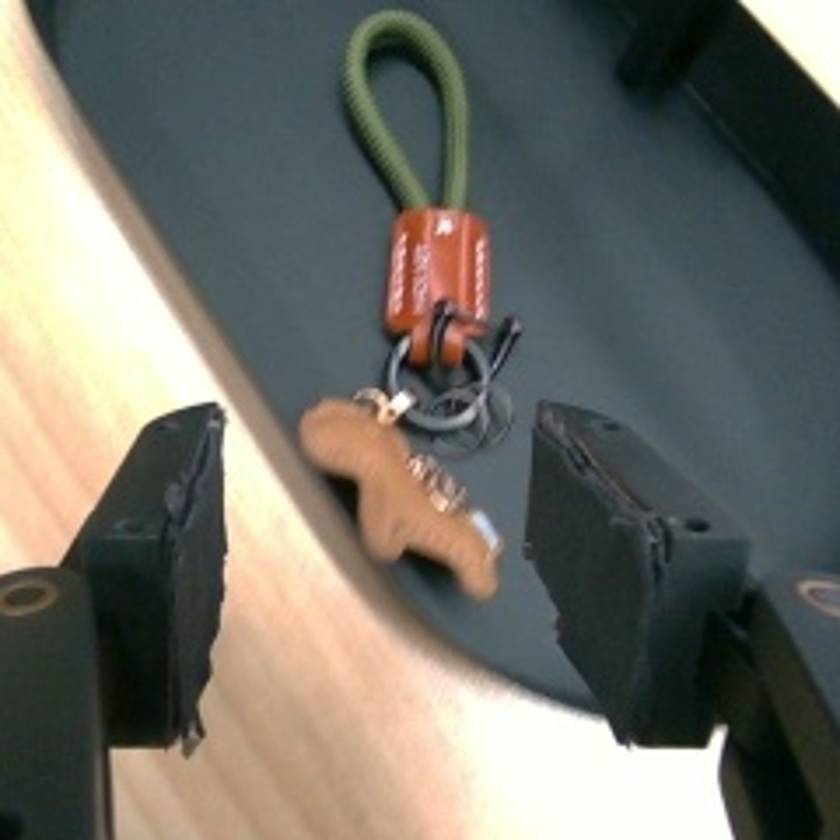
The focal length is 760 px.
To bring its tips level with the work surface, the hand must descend 8.1 cm.
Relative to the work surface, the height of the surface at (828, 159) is 2.2 cm.
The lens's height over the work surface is 19.2 cm.
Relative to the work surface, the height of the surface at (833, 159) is 2.3 cm.
